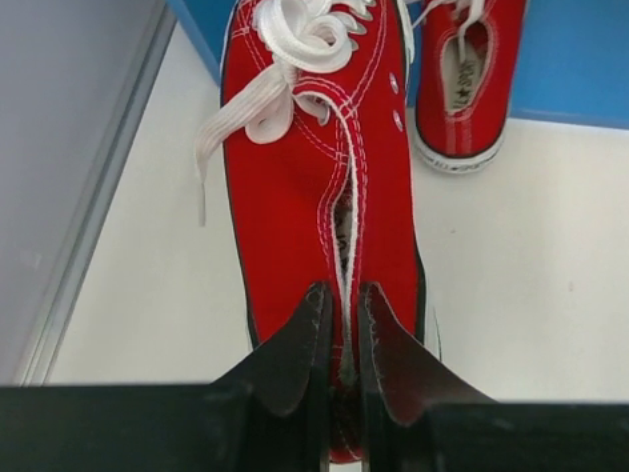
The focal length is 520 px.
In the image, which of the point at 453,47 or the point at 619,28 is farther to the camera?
the point at 619,28

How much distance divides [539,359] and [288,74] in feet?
0.857

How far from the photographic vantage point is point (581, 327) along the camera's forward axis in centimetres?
32.7

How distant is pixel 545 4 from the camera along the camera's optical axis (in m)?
0.397

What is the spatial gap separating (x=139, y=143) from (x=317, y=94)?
1.059 ft

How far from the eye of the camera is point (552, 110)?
0.368 m

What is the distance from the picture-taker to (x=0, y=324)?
1.317 ft

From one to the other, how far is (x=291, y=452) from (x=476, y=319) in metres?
0.313

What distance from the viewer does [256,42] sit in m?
0.175

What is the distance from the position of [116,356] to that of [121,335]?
0.015 m

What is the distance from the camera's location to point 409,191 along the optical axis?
161 millimetres

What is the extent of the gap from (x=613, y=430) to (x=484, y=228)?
34.5 cm

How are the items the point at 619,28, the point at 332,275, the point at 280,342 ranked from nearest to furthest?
1. the point at 280,342
2. the point at 332,275
3. the point at 619,28

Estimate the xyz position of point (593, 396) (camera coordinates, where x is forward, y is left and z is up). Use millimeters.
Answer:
(32, -18, -10)

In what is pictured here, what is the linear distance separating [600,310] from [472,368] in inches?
3.62

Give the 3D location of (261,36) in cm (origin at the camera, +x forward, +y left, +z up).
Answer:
(15.8, 1.6, 6.0)

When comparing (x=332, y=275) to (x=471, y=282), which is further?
(x=471, y=282)

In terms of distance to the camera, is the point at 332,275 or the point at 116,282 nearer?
the point at 332,275

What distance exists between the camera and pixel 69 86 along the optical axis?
0.432 m

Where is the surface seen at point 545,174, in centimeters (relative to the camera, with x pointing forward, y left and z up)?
(36.4, -16.6, 4.5)

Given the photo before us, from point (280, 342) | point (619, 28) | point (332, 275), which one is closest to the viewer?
point (280, 342)

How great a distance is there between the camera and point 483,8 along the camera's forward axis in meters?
0.328

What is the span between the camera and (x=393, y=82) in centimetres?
16.9
